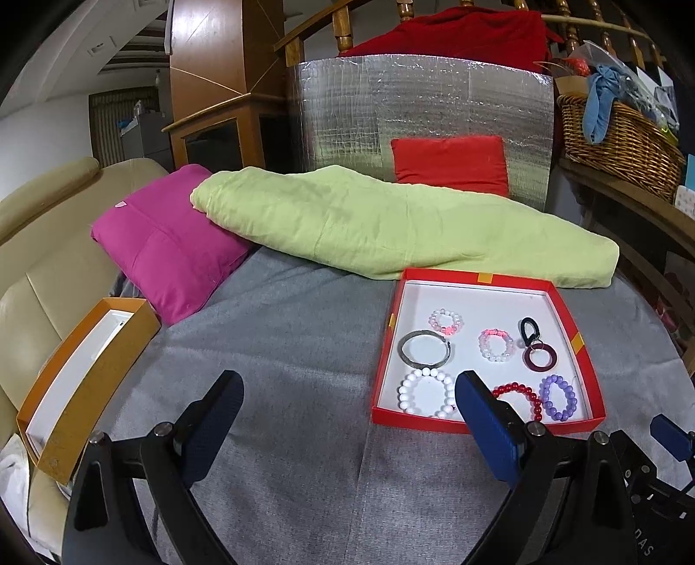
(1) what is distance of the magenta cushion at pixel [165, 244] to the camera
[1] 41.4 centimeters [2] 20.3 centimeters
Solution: 1
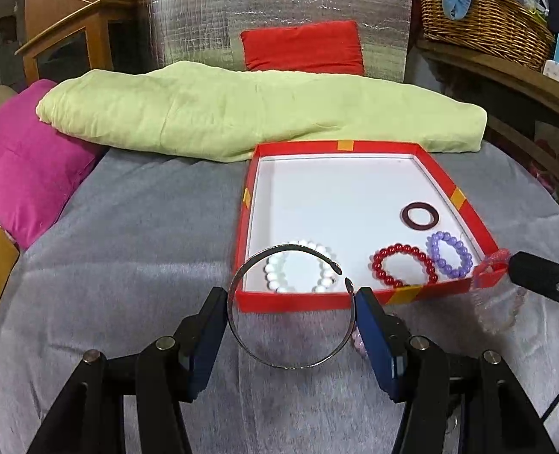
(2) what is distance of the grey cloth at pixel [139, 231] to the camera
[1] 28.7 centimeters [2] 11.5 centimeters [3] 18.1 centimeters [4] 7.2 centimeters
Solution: 1
